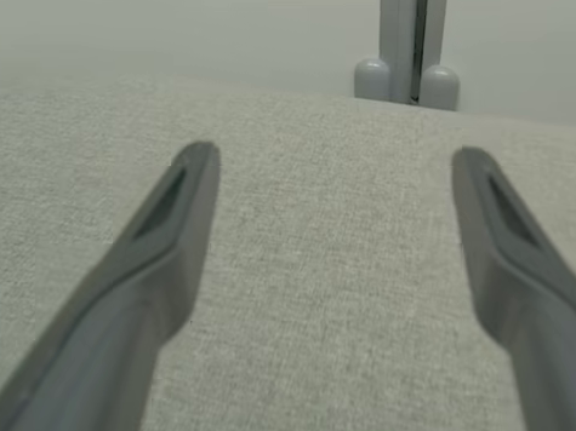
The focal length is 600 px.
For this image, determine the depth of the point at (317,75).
About 24.3 in from the camera.

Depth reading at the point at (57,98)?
I'd estimate 13.3 in.

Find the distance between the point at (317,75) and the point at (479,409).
About 19.3 in apart.

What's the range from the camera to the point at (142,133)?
Its depth is about 11.8 in.

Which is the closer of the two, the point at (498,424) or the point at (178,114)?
Closer: the point at (498,424)

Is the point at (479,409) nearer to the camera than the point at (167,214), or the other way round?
Closer: the point at (167,214)

